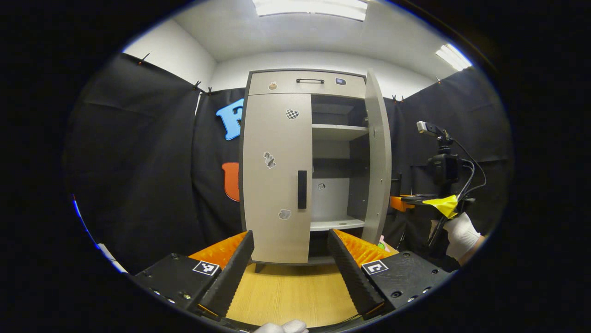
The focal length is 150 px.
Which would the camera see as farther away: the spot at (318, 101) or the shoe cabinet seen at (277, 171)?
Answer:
spot at (318, 101)
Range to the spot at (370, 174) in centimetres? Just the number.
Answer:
49.4
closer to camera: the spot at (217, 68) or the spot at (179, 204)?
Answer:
spot at (179, 204)
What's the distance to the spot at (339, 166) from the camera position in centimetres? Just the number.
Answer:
81.9
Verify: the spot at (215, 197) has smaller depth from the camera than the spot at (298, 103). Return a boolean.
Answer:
false
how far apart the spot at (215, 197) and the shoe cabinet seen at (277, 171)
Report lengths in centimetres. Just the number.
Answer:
72.4
